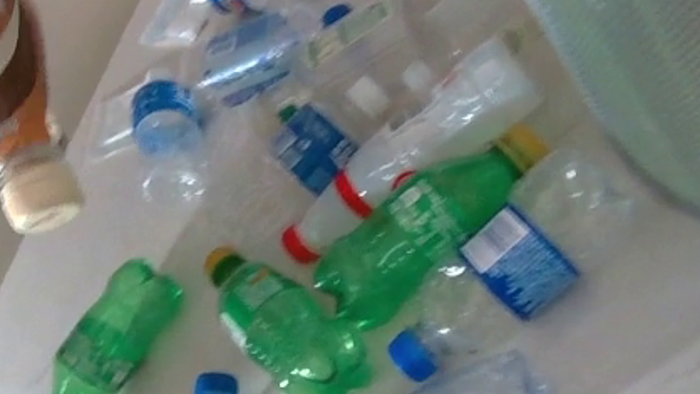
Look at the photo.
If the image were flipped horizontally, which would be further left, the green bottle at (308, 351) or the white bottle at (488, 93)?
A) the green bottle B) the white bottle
B)
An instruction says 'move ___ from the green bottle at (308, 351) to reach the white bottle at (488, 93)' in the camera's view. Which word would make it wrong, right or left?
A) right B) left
B)
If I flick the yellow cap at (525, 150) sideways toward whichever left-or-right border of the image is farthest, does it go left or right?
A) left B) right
A)
